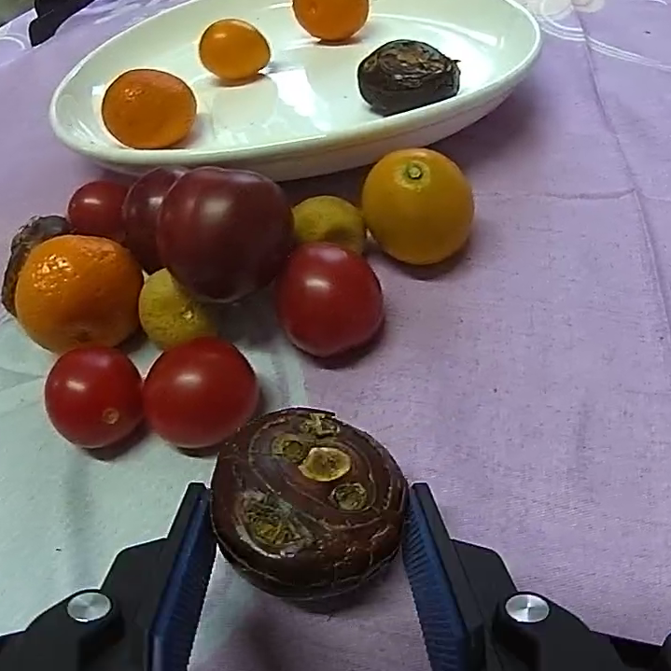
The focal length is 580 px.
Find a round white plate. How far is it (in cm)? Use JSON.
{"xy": [299, 120], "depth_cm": 25.4}
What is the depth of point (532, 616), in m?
0.073
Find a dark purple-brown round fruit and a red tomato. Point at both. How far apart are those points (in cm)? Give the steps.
Dark purple-brown round fruit: pixel (309, 499), depth ~ 10.7 cm
Red tomato: pixel (201, 389), depth ~ 14.5 cm
Offset across the image ~ 3.3 cm
Depth offset = 14.5 - 10.7 = 3.8 cm
Total distance = sqrt(offset across the image**2 + depth offset**2) = sqrt(3.3**2 + 3.8**2) = 5.0 cm
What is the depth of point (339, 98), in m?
0.263
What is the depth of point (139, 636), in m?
0.072
